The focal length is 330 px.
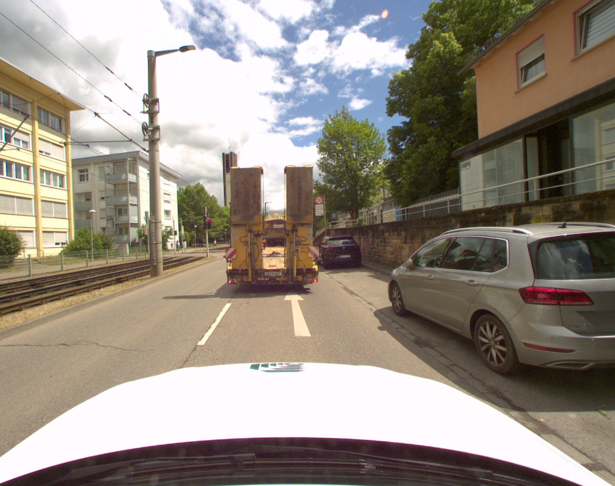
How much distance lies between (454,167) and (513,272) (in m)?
14.3

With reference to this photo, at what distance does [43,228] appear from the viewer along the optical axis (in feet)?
83.5

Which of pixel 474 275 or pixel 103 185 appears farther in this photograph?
pixel 103 185

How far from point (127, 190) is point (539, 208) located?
4572cm

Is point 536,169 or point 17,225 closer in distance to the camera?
point 536,169

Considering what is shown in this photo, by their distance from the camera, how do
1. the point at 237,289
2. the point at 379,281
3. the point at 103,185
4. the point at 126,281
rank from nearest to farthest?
the point at 237,289
the point at 379,281
the point at 126,281
the point at 103,185

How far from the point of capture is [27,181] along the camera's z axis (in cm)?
2427

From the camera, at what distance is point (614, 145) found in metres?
8.70

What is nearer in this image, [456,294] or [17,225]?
[456,294]

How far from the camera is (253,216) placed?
8.86 meters

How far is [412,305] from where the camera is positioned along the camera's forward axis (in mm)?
5861

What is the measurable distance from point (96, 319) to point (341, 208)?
71.8ft

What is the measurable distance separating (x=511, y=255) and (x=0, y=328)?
7757 millimetres

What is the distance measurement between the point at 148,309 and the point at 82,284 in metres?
8.03

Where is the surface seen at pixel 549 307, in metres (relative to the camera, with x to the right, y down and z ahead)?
(2.22, 0.59, 3.36)

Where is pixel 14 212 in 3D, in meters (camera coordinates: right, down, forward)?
(-22.62, -2.30, 22.76)

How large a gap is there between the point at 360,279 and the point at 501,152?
6651 mm

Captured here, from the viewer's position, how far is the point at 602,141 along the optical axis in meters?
9.19

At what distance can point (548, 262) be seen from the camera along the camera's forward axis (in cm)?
346

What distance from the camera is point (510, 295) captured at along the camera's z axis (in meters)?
3.62

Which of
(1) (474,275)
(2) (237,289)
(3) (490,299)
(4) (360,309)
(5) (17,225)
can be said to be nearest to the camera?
(3) (490,299)

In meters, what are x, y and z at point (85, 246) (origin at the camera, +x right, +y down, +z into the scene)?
(-18.45, 0.24, 25.23)

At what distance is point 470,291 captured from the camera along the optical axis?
4205 millimetres
